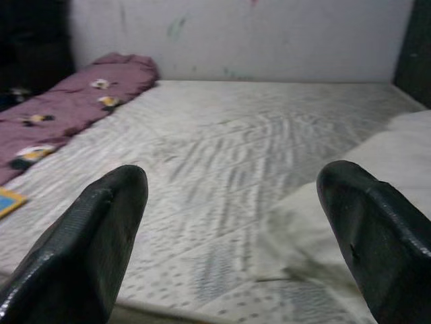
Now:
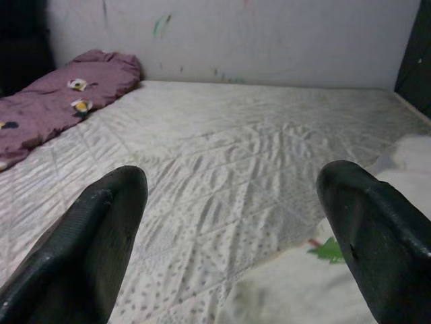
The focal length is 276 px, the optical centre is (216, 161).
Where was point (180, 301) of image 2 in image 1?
[221, 235]
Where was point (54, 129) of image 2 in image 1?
[89, 120]
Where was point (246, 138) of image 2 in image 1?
[260, 124]
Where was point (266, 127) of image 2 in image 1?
[276, 116]
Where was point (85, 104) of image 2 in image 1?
[111, 100]
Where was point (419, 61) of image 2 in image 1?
[413, 55]
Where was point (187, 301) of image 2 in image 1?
[227, 235]
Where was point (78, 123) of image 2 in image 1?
[106, 116]
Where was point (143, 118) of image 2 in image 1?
[164, 110]
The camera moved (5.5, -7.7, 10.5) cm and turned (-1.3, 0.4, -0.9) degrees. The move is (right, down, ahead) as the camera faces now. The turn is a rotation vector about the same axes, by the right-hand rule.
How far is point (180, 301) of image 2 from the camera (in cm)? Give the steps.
In image 1: (221, 235)
Lens distortion: small
Corrected for the turn = (221, 235) rotated by (1.3, -0.4, 0.9) degrees = (218, 228)
Shift in y = 228 - 301 = -73 px
Pixels from centre = 228 - 161 = 67 px
Depth = (focal length * move down - pixels from centre * move ahead) / shift = (276 * (-7.7) - 67 * 10.5) / (-73) = (-2125.2 - 703.5) / (-73) = -2828.7 / (-73) = 38.7 cm
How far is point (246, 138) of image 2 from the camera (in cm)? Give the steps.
In image 1: (260, 124)
Lens distortion: small
Corrected for the turn = (260, 124) rotated by (1.3, -0.4, 0.9) degrees = (259, 118)
Shift in y = 118 - 138 = -20 px
Pixels from centre = 118 - 161 = -43 px
Depth = (focal length * move down - pixels from centre * move ahead) / shift = (276 * (-7.7) - (-43) * 10.5) / (-20) = (-2125.2 - (-451.5)) / (-20) = -1673.7 / (-20) = 83.7 cm
